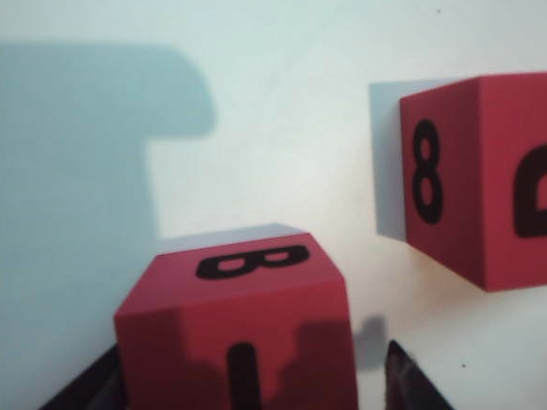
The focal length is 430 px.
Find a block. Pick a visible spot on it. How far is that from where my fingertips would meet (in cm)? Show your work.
Where the fingertips would meet: pixel (258, 356), depth ≈ 9.5 cm
Block: pixel (498, 146), depth ≈ 9.8 cm
Forward = object depth − fingertip depth = 9.8 − 9.5 = 0.3 cm
Right of the fingertips ≈ 5.5 cm
Down from the fingertips ≈ -4.7 cm
Straight-line distance = √(forward² + right² + down²) = √(0.3² + 5.5² + (-4.7)²) = 7.2 cm
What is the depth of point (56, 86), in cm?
13.2
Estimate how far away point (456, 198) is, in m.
0.111
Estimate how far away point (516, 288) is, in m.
0.103
